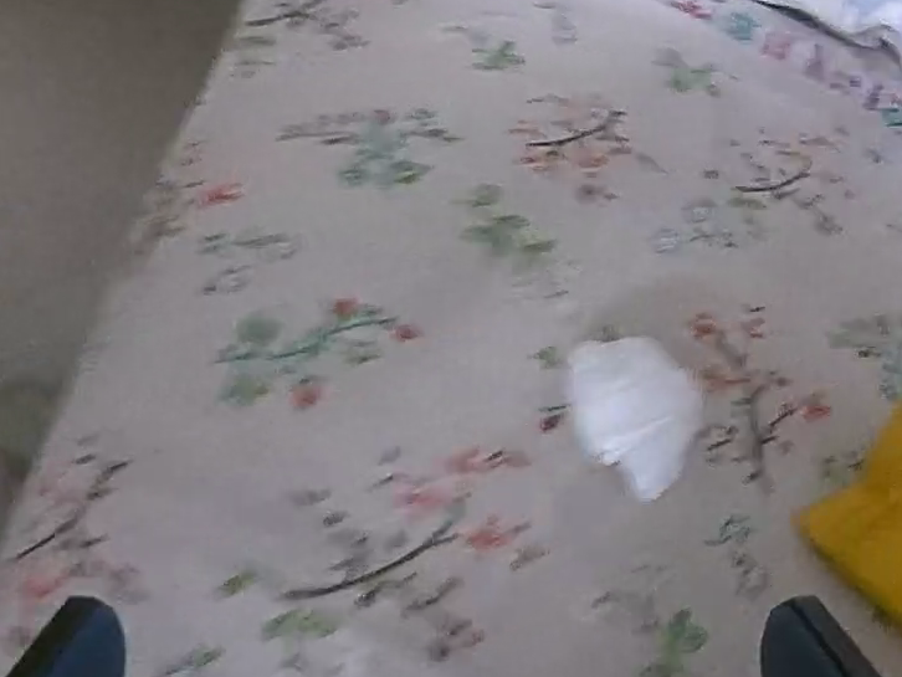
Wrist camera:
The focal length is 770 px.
Relative to the white tissue, is steering to the right a move away from or toward it?
Answer:
toward
If you push the white tissue toward the centre of the photo, on which side of it are you, left or right?
Answer:
right
